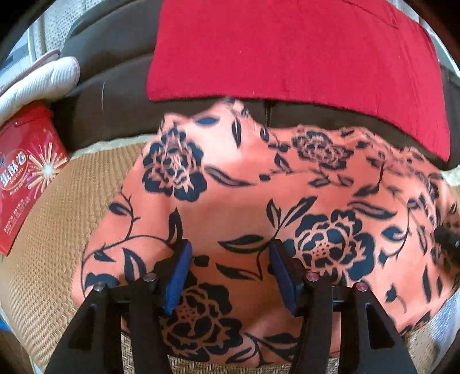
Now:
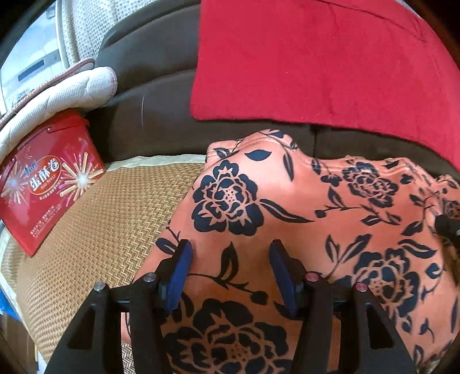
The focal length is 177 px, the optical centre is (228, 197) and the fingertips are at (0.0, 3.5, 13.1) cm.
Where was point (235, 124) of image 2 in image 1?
[188, 102]
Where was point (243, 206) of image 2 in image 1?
[187, 174]
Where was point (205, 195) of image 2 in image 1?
[155, 161]
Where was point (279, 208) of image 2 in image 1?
[223, 173]
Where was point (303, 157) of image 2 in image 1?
[253, 125]
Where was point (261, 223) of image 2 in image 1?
[204, 189]
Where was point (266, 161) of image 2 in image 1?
[214, 129]
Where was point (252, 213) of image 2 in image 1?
[196, 180]
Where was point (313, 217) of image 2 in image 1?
[257, 181]
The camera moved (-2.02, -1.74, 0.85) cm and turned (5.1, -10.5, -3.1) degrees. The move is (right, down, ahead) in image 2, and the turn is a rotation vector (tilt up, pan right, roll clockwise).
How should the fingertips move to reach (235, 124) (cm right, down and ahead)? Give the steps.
Match in image 1: (188, 102)
Lens distortion: too large to triangulate
Depth ≈ 30.1 cm
Right of the camera ≈ 1.2 cm
Down from the camera ≈ -13.1 cm
From the fingertips = (right, down, depth) - fingertips = (1.2, -13.1, 30.1) - (0.0, 3.5, 13.1) = (1.2, -16.6, 17.0) cm
If I closed now, would that point be between the fingertips? no
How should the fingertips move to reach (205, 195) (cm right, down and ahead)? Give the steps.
Match in image 1: (155, 161)
Lens distortion: too large to triangulate
Depth ≈ 15.9 cm
Right of the camera = (x - centre x) * depth / focal length = (205 - 228) * 15.9 / 177 = -2.1 cm
Down from the camera = (y - centre y) * depth / focal length = (195 - 197) * 15.9 / 177 = -0.2 cm
From the fingertips = (right, down, depth) - fingertips = (-2.1, -0.2, 15.9) - (0.0, 3.5, 13.1) = (-2.1, -3.7, 2.8) cm
If I closed now, would that point be between the fingertips? no
